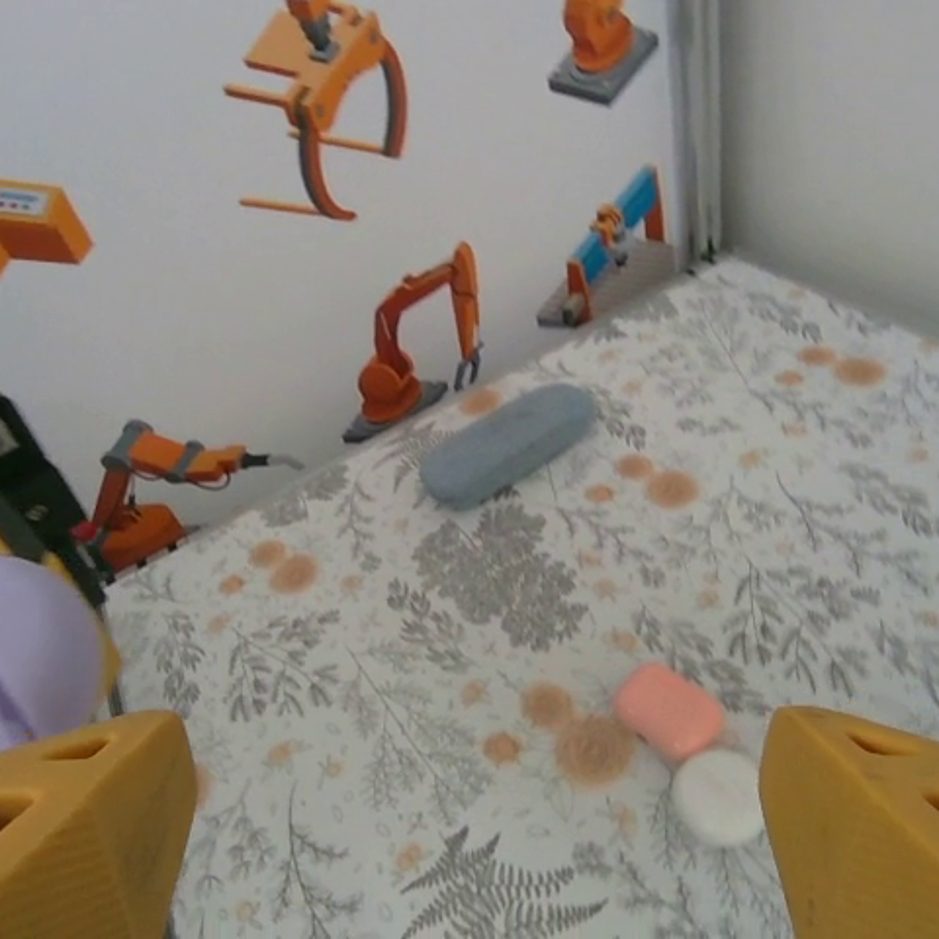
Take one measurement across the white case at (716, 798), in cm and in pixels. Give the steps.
True size ≈ 4.8 cm
Edge pixels: (711, 750), (721, 845)
Apparent size = √((721 − 711)² + (845 − 750)²) = 96 px
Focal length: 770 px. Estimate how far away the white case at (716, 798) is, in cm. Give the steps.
Depth = focal length × true size / apparent size = 770 × 4.8 / 96 = 38.5 cm
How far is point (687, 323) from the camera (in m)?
0.76
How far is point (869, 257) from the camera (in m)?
0.74
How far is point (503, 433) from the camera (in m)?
0.64
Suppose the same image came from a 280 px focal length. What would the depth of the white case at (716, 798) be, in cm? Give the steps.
Depth = focal length × true size / apparent size = 280 × 4.8 / 96 = 14.0 cm
